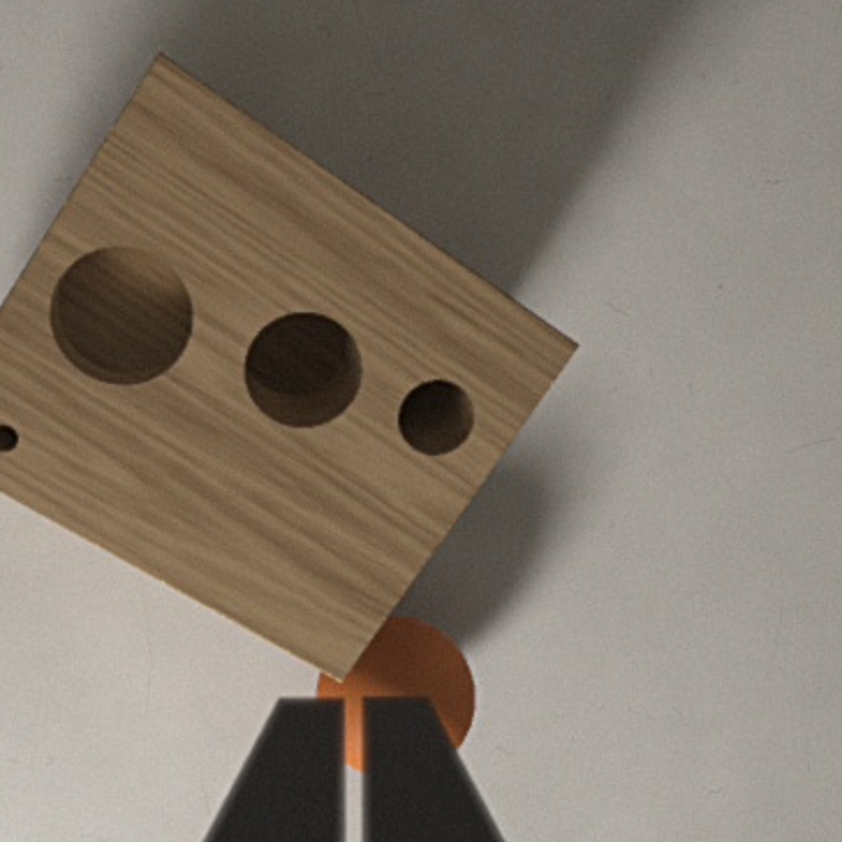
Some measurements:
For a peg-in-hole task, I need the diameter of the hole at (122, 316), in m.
0.028
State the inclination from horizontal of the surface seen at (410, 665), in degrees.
51
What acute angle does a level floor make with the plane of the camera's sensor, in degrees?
18
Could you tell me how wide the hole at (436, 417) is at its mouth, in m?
0.017
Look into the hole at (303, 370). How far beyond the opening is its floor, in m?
0.032
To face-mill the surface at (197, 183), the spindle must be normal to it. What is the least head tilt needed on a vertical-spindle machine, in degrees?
0
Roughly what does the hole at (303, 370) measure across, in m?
0.025
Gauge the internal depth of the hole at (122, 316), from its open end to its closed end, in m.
0.012
